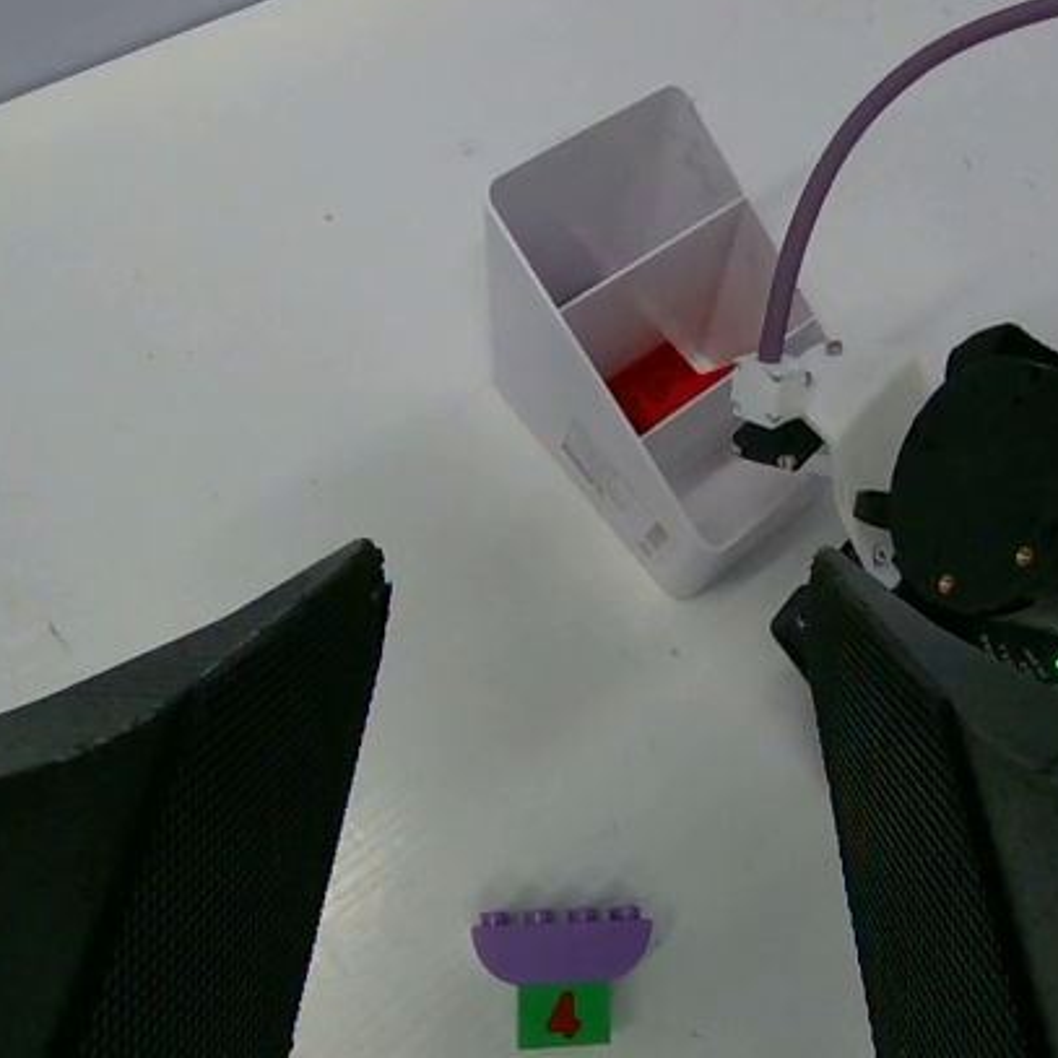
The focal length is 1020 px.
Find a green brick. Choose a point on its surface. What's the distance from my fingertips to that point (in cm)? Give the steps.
Where the fingertips would meet: at (590, 561), depth ≈ 14.9 cm
Green brick: at (557, 1012), depth ≈ 34.3 cm
Forward = object depth - fingertip depth = 34.3 - 14.9 = 19.4 cm
Right of the fingertips ≈ -1.9 cm
Down from the fingertips ≈ 17.7 cm
Distance = √(forward² + right² + down²) = √(19.4² + (-1.9)² + 17.7²) = 26.3 cm
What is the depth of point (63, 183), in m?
0.49
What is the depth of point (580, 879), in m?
0.39
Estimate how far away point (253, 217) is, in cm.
49.5
